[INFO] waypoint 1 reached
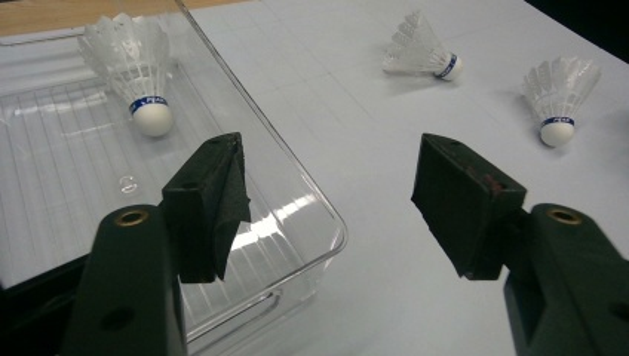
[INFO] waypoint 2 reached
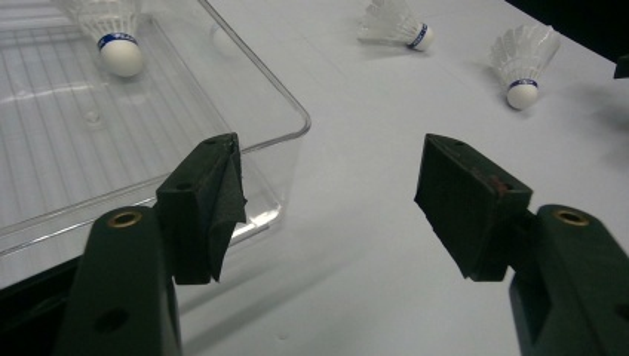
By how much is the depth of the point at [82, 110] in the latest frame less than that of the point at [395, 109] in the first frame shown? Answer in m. 0.094m
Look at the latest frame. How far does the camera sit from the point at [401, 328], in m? 0.169m
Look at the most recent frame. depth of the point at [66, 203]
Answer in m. 0.174m
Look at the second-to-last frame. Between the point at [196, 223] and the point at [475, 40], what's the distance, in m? 0.453m
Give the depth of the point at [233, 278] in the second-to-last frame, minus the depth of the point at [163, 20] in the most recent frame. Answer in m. -0.110m
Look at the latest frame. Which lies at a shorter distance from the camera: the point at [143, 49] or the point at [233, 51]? the point at [233, 51]
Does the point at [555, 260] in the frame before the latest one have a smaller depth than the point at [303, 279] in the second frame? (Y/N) Y
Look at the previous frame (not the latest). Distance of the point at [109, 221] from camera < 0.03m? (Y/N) N
